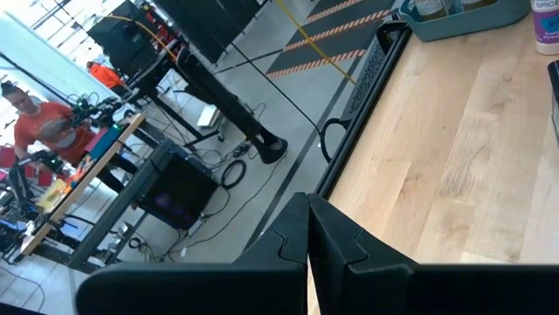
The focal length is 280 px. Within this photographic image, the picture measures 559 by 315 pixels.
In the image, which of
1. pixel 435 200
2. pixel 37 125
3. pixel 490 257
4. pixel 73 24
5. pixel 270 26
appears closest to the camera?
pixel 490 257

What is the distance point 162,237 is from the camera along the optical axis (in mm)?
2552

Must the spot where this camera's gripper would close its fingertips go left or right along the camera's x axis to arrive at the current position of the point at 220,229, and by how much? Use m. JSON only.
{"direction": "left", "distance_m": 0.457}

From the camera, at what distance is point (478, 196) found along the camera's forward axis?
0.330 meters

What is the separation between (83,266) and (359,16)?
3.247 metres

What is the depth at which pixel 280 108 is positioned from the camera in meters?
2.645

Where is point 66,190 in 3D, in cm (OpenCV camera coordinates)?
(-165.7, 23.1, 216.1)

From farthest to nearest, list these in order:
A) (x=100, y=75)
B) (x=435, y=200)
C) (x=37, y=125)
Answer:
(x=100, y=75) > (x=37, y=125) > (x=435, y=200)

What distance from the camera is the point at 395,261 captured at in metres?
0.058

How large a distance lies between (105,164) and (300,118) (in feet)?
5.184

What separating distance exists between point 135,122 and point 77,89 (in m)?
1.308

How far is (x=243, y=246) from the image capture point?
1798mm

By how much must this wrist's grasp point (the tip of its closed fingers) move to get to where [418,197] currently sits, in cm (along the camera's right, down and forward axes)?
(17.3, 3.0, 26.6)

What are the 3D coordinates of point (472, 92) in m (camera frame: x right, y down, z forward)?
(0.289, -0.103, 0.424)

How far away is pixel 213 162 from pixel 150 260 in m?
1.038

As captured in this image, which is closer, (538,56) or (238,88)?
(538,56)

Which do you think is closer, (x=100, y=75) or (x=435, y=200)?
(x=435, y=200)

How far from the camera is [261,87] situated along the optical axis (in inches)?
128.22

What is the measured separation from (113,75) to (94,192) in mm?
1118

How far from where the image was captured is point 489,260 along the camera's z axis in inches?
11.28

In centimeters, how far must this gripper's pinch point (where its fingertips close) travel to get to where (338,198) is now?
36.2

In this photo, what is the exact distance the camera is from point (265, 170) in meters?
2.176

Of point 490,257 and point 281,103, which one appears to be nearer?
point 490,257

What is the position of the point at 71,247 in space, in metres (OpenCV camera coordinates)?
(-1.733, 0.714, 2.306)

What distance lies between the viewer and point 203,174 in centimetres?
241.3

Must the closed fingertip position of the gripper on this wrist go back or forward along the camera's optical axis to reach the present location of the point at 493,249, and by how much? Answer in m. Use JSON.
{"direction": "forward", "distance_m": 0.180}

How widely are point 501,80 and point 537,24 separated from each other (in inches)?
2.95
